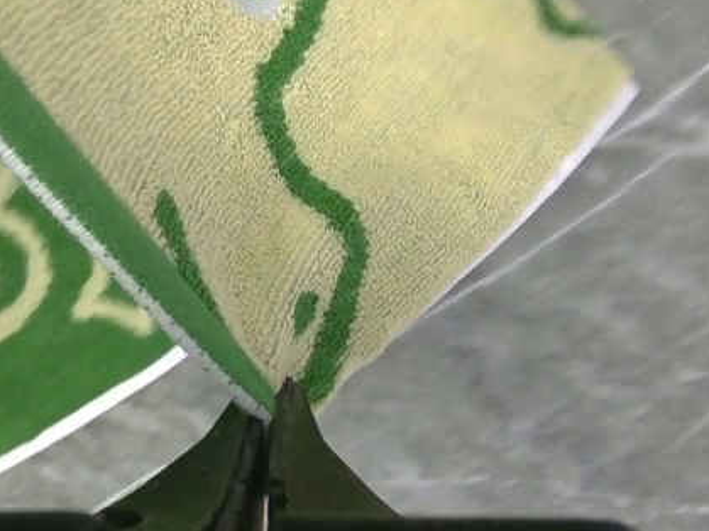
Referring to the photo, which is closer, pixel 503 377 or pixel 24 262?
pixel 24 262

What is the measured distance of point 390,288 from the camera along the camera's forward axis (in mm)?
163

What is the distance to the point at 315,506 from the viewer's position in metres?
0.08

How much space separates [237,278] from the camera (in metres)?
0.13

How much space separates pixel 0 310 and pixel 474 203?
0.16 m

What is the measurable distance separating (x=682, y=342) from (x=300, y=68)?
0.731 feet

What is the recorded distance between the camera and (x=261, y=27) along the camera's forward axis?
5.79 inches

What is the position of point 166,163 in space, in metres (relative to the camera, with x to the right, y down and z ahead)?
(-0.035, -0.019, 0.124)

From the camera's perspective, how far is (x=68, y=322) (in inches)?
8.81

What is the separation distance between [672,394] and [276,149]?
237 mm

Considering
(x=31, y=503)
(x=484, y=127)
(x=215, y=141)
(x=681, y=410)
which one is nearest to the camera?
(x=215, y=141)

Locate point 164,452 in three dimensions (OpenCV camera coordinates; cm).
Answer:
(-7.5, 7.3, 25.2)

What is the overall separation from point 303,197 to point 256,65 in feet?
0.10

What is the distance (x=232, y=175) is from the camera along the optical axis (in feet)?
0.45

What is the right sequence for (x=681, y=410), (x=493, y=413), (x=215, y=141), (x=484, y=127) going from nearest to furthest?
(x=215, y=141)
(x=484, y=127)
(x=493, y=413)
(x=681, y=410)

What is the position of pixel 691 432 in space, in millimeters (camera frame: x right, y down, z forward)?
(153, 76, 311)

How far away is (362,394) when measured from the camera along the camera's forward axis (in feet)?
0.87

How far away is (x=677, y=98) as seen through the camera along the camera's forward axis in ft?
0.86

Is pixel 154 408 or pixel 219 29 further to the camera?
pixel 154 408

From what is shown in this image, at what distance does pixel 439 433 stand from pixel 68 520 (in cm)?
25.9

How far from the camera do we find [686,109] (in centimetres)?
26.5

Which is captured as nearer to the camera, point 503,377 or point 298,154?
point 298,154

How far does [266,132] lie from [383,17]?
0.151 ft
